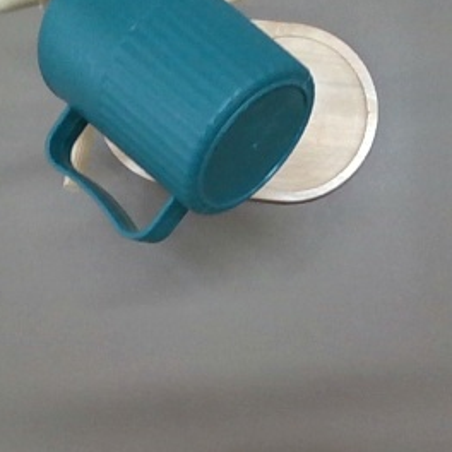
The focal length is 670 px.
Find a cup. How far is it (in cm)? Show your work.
Pixel: (153, 60)
Endpoints: (46, 11), (258, 187)
Apparent size = sqrt((258 - 46)**2 + (187 - 11)**2) = 276 px
Real size ~ 11.6 cm
Depth = focal length * real size / apparent size = 670 * 11.6 / 276 = 28.2 cm
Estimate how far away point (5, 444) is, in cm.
53.9
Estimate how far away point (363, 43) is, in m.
0.513
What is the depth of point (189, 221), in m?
0.525
